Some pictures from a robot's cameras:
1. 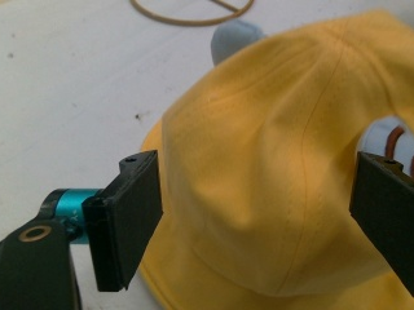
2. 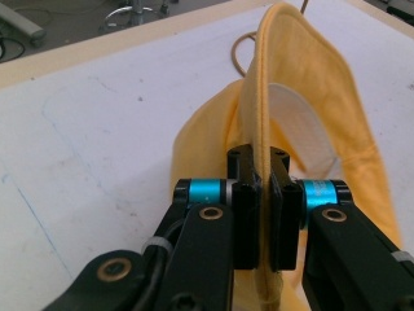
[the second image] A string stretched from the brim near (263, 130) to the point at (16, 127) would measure 0.279 metres.
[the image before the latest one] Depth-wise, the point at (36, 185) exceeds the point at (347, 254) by 0.110 metres.
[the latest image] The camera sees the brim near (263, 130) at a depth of 0.101 metres.
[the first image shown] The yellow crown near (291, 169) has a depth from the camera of 0.110 metres.
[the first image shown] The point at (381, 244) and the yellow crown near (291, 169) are 0.041 metres apart.
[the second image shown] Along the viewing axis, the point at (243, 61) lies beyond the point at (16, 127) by 0.110 metres.
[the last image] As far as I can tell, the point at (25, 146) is 0.275 metres from the camera.
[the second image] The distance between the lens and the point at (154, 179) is 0.268 metres.
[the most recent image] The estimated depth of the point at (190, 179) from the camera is 0.091 metres.
